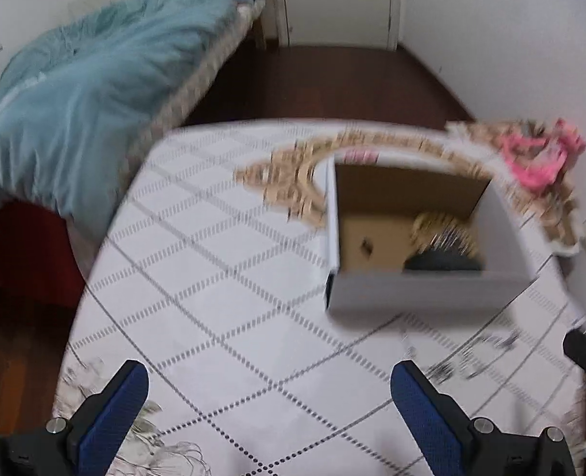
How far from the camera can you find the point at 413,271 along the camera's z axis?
23.7 centimetres

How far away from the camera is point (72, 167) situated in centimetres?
28.2

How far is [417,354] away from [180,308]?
21.6cm

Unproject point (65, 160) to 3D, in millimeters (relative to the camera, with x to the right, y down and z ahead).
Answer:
(-273, -106, 278)

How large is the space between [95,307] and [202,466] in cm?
19.4

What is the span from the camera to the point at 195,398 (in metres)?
0.205

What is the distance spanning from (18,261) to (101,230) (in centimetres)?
32.6

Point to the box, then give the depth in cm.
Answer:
(420, 286), 20.2 cm

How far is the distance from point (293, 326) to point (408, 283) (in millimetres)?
103

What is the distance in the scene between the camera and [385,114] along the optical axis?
1.295 m

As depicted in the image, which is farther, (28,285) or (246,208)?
(28,285)

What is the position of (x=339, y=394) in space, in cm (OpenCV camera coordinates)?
(3.8, 12.1, 20.7)

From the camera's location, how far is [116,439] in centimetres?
6.4

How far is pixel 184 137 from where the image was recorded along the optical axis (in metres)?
0.429

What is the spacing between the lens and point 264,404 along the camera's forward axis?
0.203 m

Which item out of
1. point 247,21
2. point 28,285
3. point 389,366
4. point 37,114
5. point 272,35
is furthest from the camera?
point 272,35

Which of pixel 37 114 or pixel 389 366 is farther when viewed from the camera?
pixel 37 114

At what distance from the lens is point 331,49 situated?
1.928 m
